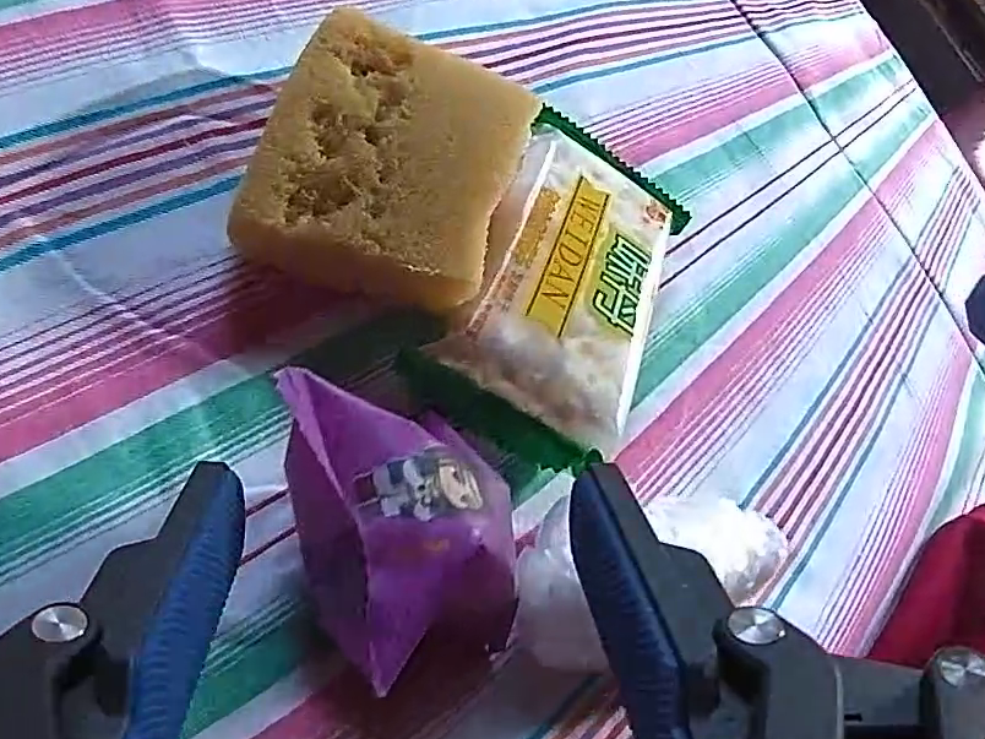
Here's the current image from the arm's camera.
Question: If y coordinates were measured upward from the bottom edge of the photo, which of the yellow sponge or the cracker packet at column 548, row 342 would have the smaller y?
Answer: the cracker packet

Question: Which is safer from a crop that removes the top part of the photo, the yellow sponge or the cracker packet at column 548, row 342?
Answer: the cracker packet

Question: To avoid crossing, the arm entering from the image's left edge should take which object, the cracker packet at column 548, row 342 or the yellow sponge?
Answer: the yellow sponge

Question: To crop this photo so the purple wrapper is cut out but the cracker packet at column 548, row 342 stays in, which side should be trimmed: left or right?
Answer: left

